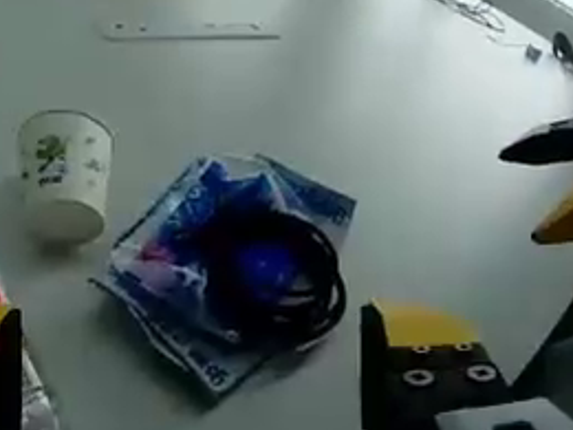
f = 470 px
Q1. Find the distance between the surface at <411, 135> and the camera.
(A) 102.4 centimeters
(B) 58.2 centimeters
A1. (B)

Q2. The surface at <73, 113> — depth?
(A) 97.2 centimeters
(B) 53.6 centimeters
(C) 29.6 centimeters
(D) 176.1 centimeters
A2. (C)

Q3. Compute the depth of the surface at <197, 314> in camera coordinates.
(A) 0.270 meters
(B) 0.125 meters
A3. (A)

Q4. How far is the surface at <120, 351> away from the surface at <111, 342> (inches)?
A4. 0.3 inches

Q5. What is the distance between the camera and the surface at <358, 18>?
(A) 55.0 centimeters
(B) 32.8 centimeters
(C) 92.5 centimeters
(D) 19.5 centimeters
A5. (C)

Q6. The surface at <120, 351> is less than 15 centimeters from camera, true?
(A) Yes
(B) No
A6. (B)

